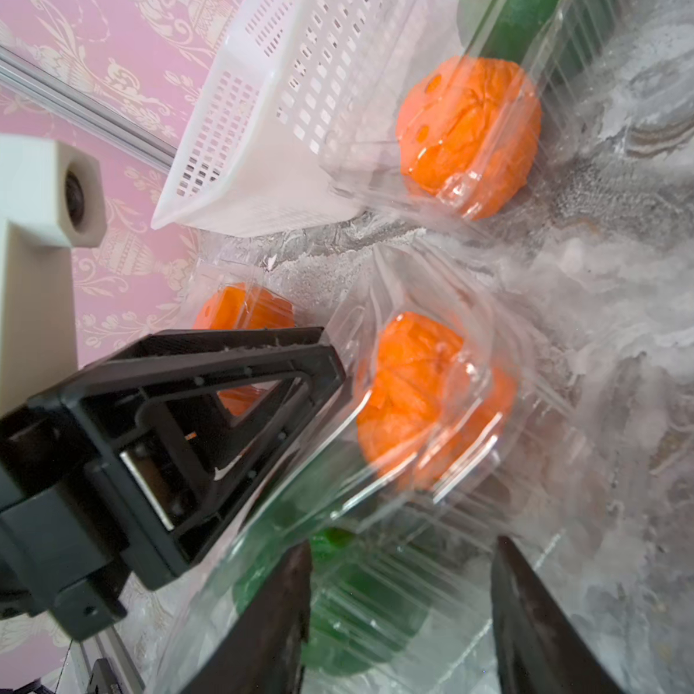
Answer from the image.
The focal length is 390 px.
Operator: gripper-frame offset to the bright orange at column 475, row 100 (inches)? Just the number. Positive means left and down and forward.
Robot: -1.2, -3.8, +4.9
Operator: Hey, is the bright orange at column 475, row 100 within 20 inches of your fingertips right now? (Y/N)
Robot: Y
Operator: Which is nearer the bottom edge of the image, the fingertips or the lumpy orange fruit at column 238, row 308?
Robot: the fingertips
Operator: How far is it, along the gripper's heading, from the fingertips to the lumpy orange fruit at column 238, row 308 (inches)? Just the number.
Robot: 8.0
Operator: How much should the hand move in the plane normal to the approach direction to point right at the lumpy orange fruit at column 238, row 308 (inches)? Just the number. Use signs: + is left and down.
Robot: +4.6, +0.9
